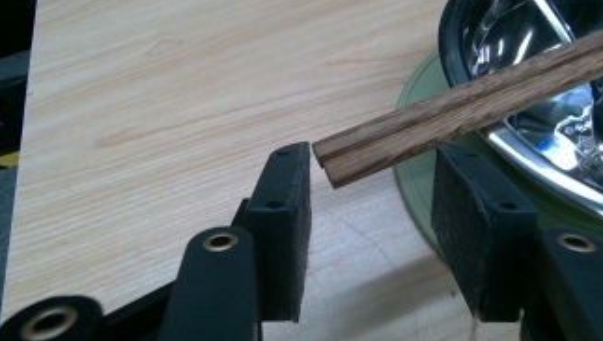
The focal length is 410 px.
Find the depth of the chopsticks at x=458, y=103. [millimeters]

90 millimeters

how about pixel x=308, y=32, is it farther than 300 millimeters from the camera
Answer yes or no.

no

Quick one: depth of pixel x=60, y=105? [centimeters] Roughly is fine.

22 centimeters

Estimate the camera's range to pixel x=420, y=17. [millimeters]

212 millimeters

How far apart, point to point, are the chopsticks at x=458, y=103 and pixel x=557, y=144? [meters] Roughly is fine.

0.08 meters

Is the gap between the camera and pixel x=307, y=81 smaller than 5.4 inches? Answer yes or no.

no

